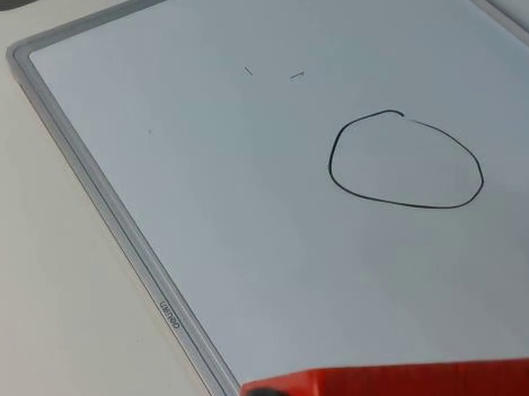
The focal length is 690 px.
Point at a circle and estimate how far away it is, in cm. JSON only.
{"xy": [406, 160], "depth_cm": 50.8}
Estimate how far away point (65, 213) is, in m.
0.494
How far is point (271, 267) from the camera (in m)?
0.461
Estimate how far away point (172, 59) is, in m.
0.578
